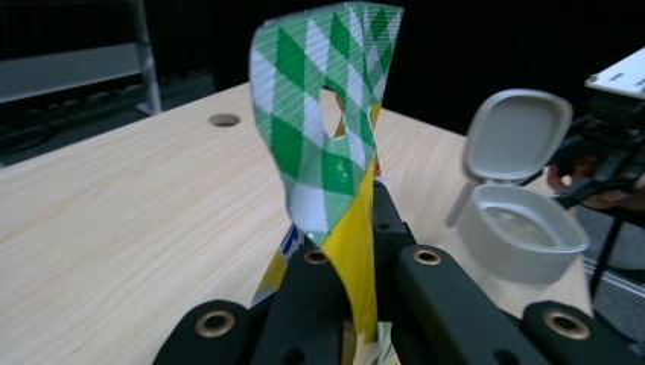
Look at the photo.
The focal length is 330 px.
Query: how far away is pixel (3, 108) from pixel (552, 262)
Measure in cm. Format: JSON
Result: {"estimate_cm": 238.8}
Query: camera to pixel (70, 93) distance pls
Measure in cm. Format: JSON
Result: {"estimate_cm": 194.5}
Query: Which is nearest the camera out of pixel (181, 155) and pixel (552, 262)? Format: JSON
Result: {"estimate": "pixel (552, 262)"}
Query: Can you tell how far pixel (29, 88) is from the camera? Measure in cm. Format: JSON
Result: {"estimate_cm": 143.3}
Query: camera to pixel (420, 140) distance pls
Measure in cm. Format: JSON
Result: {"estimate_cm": 56.0}
Query: How far is pixel (67, 309) from me, looking through this camera? Measure in cm. Format: JSON
Result: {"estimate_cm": 25.2}
Query: distance from camera to pixel (3, 108)? Measure in cm. Format: JSON
Result: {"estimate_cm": 170.8}
Query: Say how far pixel (29, 88) is from pixel (70, 93). Measure in cm. Format: JSON
Result: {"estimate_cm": 56.8}
